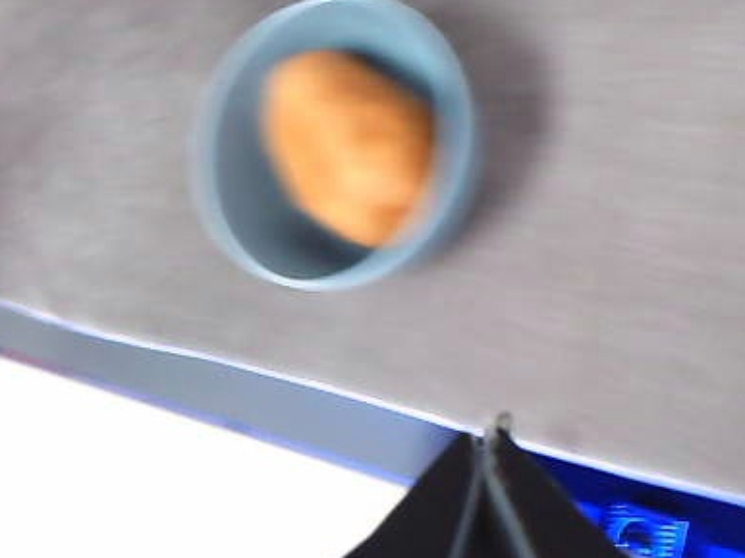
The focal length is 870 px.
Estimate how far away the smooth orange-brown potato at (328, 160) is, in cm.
35.4
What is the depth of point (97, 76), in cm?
48.0
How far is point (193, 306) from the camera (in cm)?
43.0
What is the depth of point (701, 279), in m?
0.333
